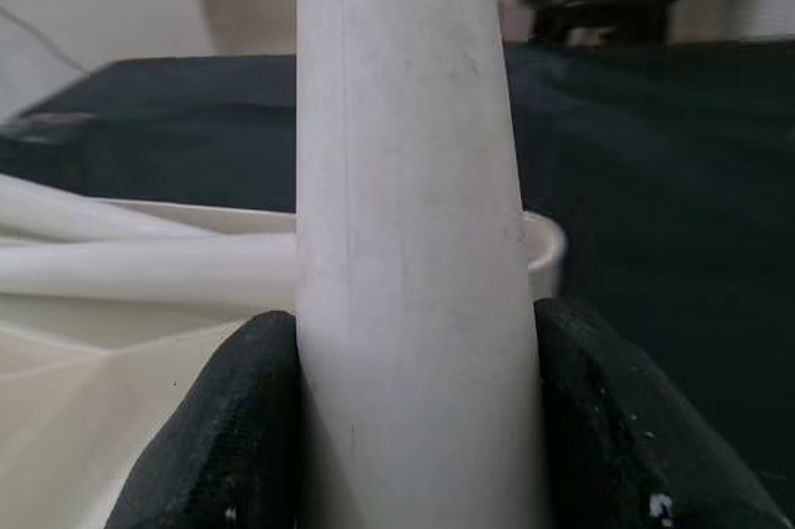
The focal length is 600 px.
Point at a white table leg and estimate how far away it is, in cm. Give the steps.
Position in the image: (408, 208)
Endpoints: (299, 268), (525, 268)
Apparent size = 525 - 299 = 226 px
Actual size ≈ 3.2 cm
Distance = focal length × actual size / apparent size = 600 × 3.2 / 226 = 8.5 cm
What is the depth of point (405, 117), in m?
0.081
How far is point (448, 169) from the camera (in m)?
0.080
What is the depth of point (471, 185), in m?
0.080
